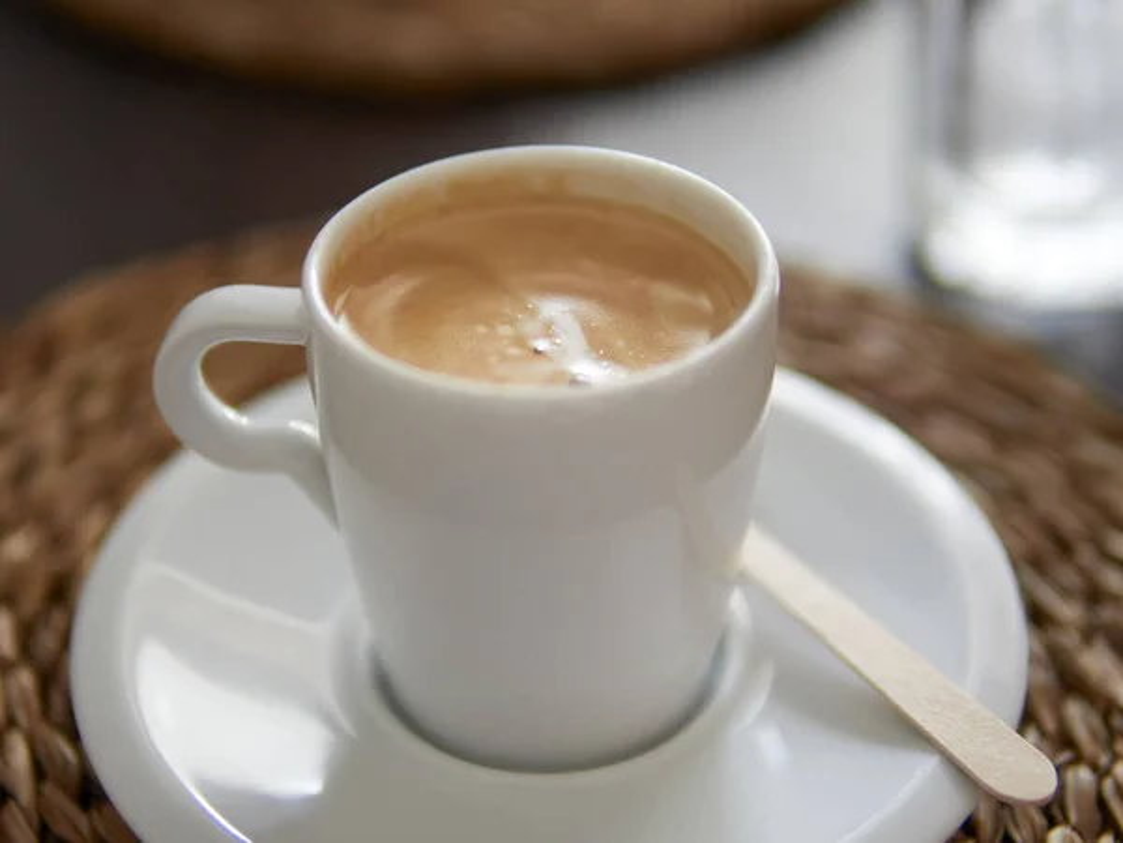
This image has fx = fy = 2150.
### Can you estimate how long the coffee in cup seen at (x=536, y=291) is?
Around 6.0 cm

### Let's figure out how wide the white coffee cup seen at (x=515, y=484) is.
Around 7.0 cm

### Report the longest visible dimension of the cup rim.
Around 6.2 cm

### Compute the real length of the cup handle.
Around 3.7 cm

### In this picture, how far from the camera is the cup rim?
Around 26.4 cm

### I need the width of the cup handle.
Around 2.3 cm

